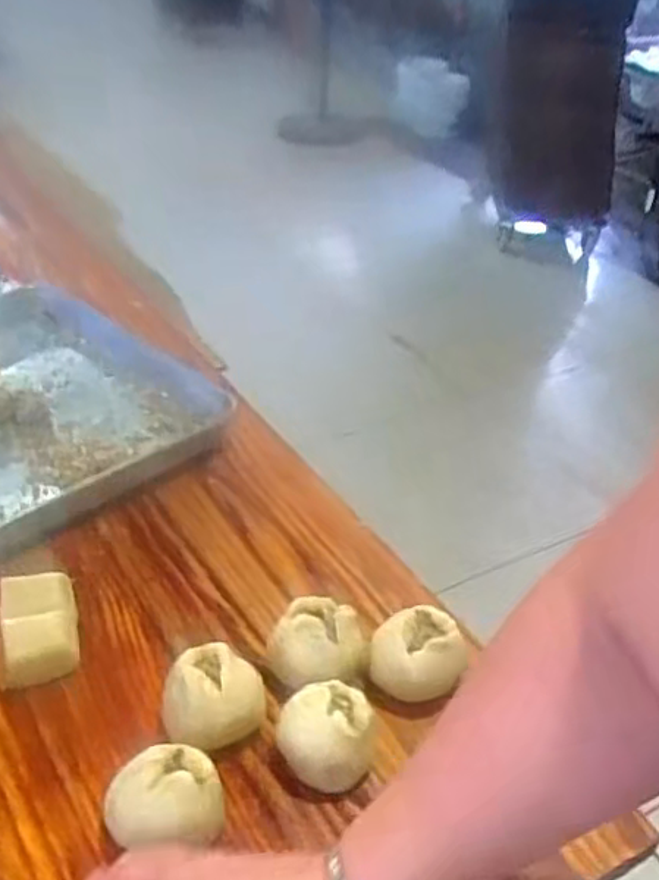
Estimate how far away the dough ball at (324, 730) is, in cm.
61.2
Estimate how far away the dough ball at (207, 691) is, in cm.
63.6
